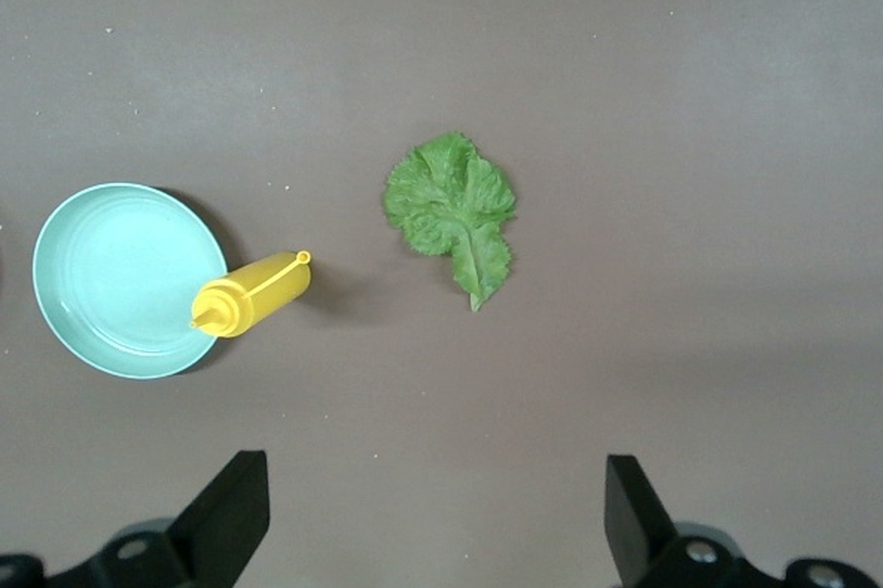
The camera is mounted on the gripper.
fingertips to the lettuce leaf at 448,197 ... 0.404 m
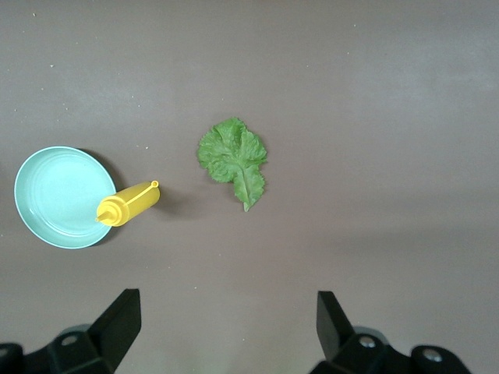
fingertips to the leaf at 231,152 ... 0.403 m
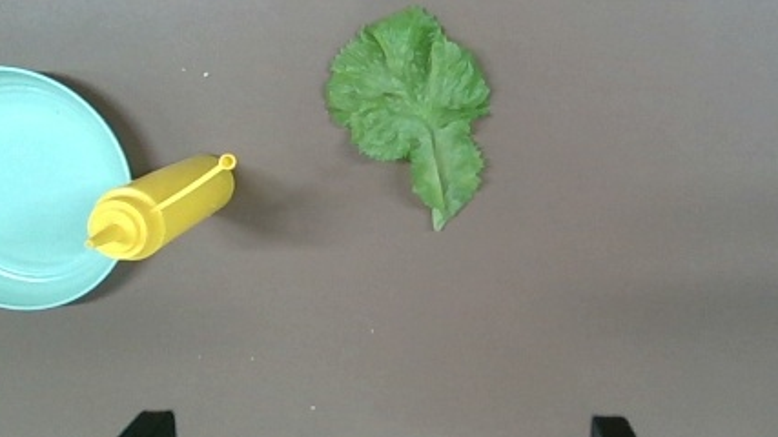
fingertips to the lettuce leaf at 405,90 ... 0.396 m
